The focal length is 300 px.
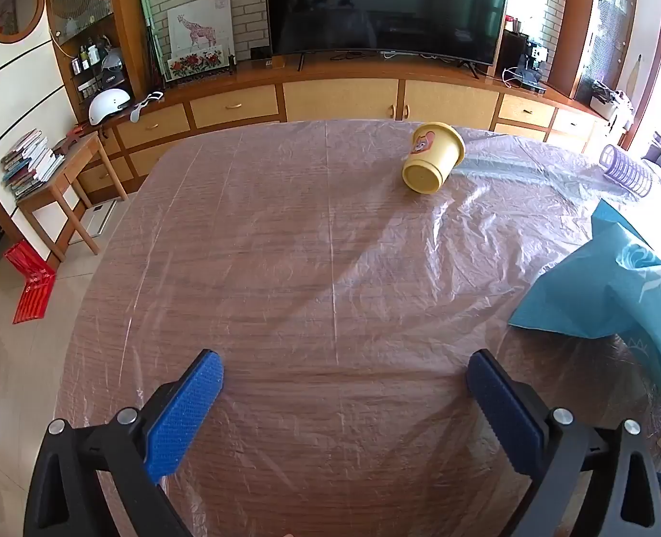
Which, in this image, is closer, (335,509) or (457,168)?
(335,509)

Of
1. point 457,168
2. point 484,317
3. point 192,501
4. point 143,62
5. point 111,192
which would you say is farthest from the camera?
point 111,192

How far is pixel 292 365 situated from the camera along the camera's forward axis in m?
0.11

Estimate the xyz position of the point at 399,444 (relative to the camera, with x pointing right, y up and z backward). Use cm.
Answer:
(2.4, -6.4, -9.1)

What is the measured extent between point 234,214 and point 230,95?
1350mm

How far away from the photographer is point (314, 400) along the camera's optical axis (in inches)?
4.04

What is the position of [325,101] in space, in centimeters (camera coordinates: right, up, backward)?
(-3.2, 80.6, -126.3)

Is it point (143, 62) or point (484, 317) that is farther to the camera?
point (143, 62)

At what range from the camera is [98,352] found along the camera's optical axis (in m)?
0.11

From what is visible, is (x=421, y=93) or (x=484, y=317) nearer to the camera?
(x=484, y=317)

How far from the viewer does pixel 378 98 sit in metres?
1.26

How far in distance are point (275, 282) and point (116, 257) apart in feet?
0.36

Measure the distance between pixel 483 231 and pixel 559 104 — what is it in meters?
1.96

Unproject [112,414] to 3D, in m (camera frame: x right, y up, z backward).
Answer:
(-0.099, -0.064, -0.094)

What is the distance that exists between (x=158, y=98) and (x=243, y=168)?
1.51 m

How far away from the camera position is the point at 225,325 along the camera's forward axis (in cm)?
12.2

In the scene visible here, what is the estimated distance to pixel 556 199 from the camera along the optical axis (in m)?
0.17

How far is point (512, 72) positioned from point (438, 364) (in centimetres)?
188.5

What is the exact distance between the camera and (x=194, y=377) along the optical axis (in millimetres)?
85

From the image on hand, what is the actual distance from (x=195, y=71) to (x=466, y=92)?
4.733ft

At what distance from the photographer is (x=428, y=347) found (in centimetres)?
11.4

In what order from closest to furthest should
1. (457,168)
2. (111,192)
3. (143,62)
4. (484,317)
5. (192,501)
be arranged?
(192,501) < (484,317) < (457,168) < (143,62) < (111,192)

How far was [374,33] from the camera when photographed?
113.1cm
